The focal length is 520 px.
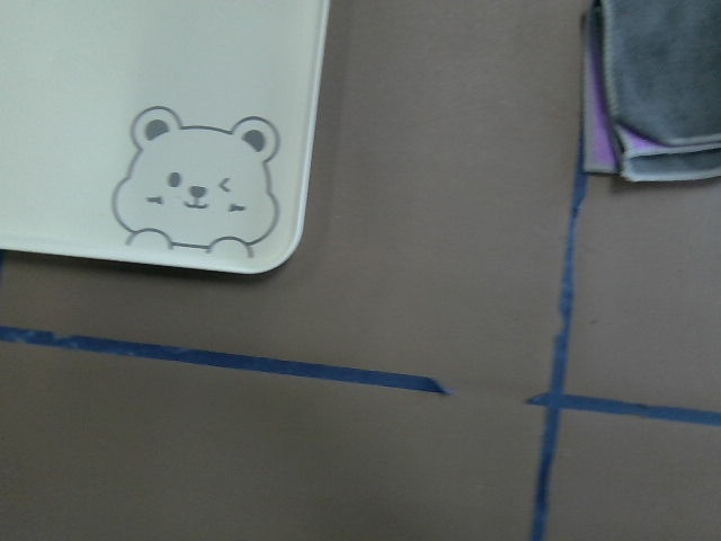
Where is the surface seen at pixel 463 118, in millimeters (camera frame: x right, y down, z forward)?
(73, -108, 374)

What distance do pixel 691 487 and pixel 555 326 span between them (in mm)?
147

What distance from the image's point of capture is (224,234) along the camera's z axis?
36.0 centimetres

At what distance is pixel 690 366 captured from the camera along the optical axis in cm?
36.9

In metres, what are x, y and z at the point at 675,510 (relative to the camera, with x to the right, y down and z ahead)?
(0.219, 0.169, 0.362)

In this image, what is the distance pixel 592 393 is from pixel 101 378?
338 millimetres

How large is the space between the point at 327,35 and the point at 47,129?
0.676 ft

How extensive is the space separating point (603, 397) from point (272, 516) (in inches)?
9.56

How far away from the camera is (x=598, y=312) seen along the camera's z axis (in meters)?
0.369

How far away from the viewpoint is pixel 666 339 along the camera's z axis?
14.55 inches

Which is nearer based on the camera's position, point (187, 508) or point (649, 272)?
point (187, 508)

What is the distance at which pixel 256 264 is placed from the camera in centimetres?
35.8

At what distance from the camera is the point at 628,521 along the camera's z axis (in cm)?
36.0

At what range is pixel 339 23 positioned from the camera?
14.73 inches

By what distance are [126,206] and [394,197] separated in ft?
0.608

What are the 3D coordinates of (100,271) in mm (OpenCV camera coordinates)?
(-179, 1, 357)

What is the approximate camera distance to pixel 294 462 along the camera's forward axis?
35.4cm

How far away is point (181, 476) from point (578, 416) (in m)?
0.275

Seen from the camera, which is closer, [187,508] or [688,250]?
[187,508]

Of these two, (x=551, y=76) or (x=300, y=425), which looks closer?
(x=300, y=425)

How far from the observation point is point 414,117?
372 mm
